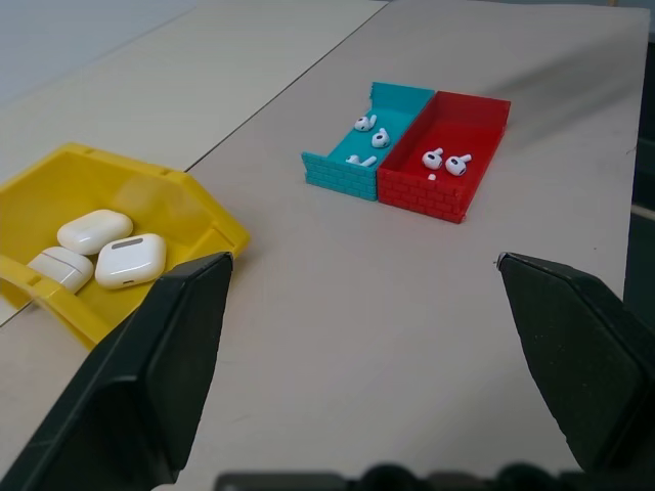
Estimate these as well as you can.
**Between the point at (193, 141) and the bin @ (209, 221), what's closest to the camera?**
The bin @ (209, 221)

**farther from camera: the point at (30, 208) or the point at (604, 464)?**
The point at (30, 208)

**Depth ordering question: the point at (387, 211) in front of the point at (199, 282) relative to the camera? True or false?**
False

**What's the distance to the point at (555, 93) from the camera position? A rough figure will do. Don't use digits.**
Forty-three centimetres

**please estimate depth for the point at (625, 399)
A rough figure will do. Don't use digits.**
Six centimetres

